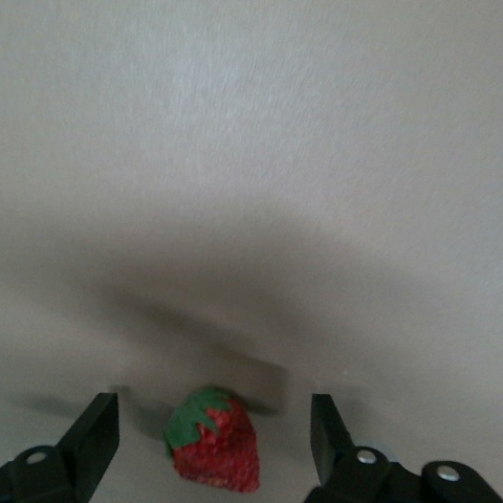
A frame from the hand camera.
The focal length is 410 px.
The separation between the fingertips and the strawberry measures 0.024 m.
